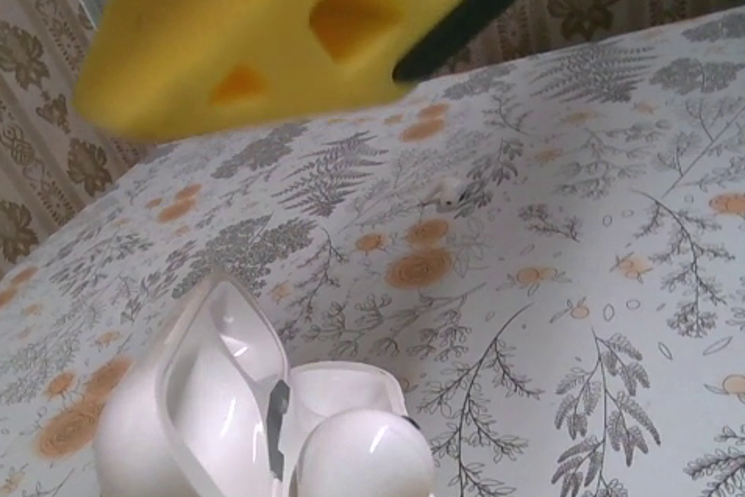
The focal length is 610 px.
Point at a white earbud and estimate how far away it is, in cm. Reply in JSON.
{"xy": [364, 471], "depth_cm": 6.6}
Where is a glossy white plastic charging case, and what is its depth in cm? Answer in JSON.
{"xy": [208, 421], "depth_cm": 6.7}
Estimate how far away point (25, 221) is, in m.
0.668
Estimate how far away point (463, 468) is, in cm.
23.5
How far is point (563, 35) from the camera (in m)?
0.610
